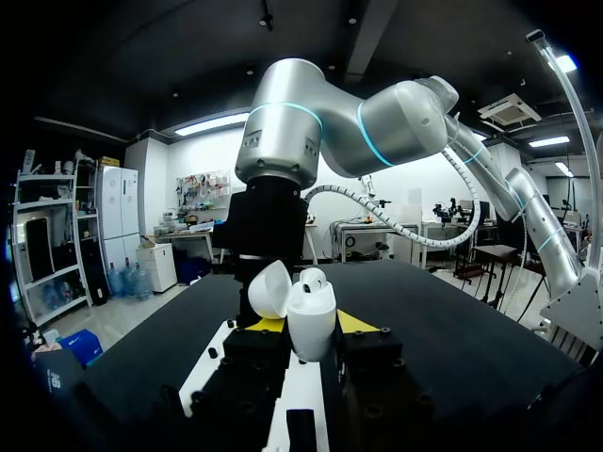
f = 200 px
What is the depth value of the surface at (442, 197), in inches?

about 119.6in

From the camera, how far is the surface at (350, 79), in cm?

about 222.9cm

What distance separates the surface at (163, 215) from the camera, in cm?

about 282.8cm

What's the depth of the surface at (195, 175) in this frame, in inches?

about 115.2in

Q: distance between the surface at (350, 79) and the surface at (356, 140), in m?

about 3.035m

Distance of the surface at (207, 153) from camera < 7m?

yes

